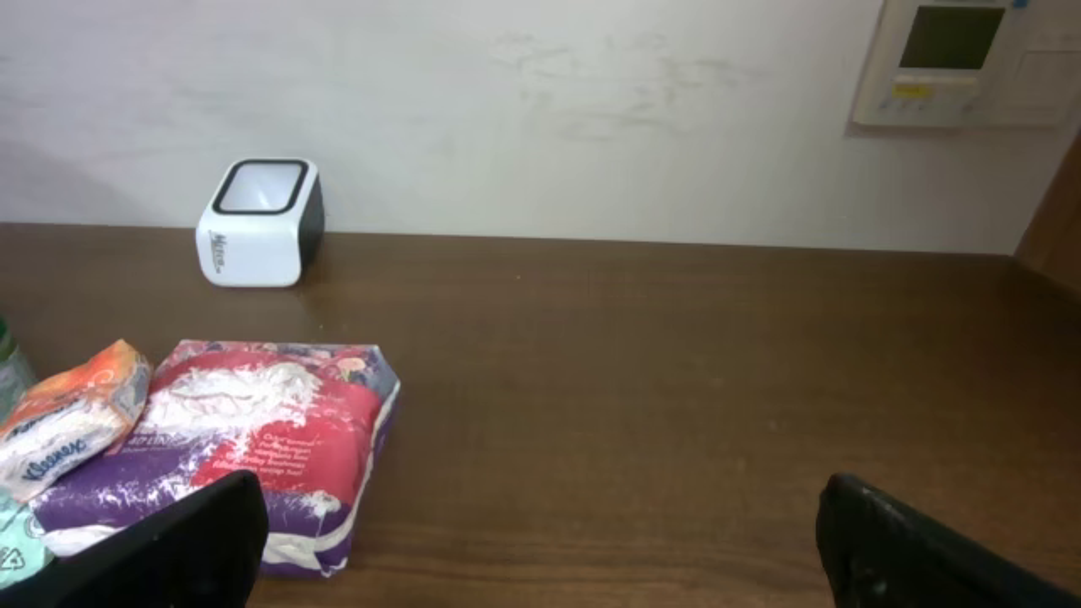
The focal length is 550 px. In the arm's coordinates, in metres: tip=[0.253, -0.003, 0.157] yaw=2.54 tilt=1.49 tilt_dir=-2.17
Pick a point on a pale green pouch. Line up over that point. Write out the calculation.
Pale green pouch: pixel (31, 559)
Going straight down, the gripper lands: below the image
Offset right in the image ~ -0.216 m
Offset up in the image ~ 0.085 m
Image right, in the arm's axes = (cos(yaw), sin(yaw)) = (cos(2.54), sin(2.54)) = (-0.824, 0.566)
Image up, in the arm's axes = (-sin(yaw), cos(yaw)) = (-0.566, -0.824)
Move = offset right * image right + offset up * image up = -0.216 * (-0.824, 0.566) + 0.085 * (-0.566, -0.824) = (0.130, -0.192) m
Target = tip + move = (0.253, -0.003) + (0.130, -0.192) = (0.383, -0.195) m
Length of the move = sqrt(0.130**2 + (-0.192)**2) = 0.232 m
Lined up already (within 0.02 m)? 0.232 >= 0.02, so no
